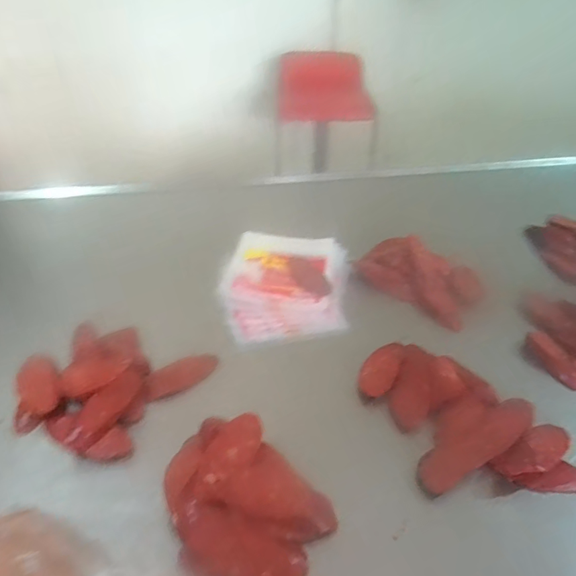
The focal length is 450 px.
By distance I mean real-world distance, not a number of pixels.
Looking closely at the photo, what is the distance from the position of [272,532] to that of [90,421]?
21.4 centimetres

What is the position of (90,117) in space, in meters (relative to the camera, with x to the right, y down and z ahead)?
(-0.874, -0.755, 1.974)

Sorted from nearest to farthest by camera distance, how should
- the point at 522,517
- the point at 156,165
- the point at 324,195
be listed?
the point at 522,517, the point at 324,195, the point at 156,165

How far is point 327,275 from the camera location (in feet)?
2.244

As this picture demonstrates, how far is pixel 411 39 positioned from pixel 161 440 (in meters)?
1.826

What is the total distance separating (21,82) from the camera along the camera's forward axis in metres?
1.774

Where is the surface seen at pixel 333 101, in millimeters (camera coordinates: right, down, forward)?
(174, -717, 1712)

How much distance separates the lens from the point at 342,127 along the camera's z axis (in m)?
1.712

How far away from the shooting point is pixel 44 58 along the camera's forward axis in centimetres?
176.3

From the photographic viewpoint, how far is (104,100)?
1.949m

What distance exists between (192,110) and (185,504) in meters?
1.982

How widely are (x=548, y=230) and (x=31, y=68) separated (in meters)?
1.921

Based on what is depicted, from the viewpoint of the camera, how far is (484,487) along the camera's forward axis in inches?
17.25

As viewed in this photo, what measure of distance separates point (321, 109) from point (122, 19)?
34.78 inches

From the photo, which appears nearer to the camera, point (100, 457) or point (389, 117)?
point (100, 457)

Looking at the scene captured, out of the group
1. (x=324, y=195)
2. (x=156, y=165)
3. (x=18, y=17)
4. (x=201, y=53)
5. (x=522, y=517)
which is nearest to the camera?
(x=522, y=517)

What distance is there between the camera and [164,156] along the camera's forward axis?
85.48 inches

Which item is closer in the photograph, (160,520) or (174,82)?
(160,520)

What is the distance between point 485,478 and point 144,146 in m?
2.087

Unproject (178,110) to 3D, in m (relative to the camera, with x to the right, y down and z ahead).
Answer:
(-0.501, -0.816, 2.052)

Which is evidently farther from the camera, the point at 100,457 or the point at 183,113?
the point at 183,113

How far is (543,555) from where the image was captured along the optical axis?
16.02 inches

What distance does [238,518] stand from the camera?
1.209ft
